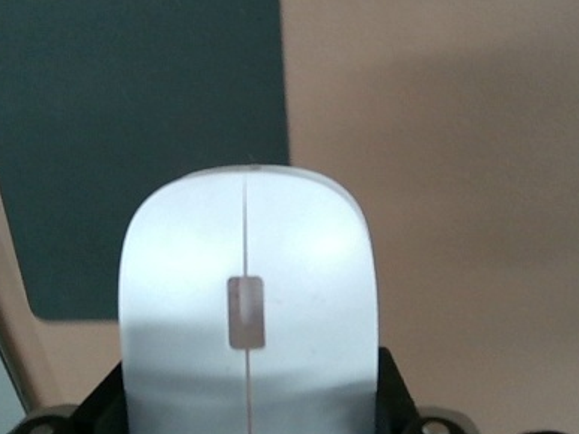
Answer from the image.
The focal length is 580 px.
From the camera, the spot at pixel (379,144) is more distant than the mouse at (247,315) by 172 mm.
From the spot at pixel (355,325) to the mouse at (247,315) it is 24 mm.
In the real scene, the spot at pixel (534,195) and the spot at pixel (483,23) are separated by 96 mm, point to point.
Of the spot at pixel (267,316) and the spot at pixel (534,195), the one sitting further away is the spot at pixel (534,195).
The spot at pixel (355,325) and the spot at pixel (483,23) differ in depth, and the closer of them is the spot at pixel (355,325).
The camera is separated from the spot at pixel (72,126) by 302 mm.
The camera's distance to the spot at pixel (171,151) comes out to 305 mm.
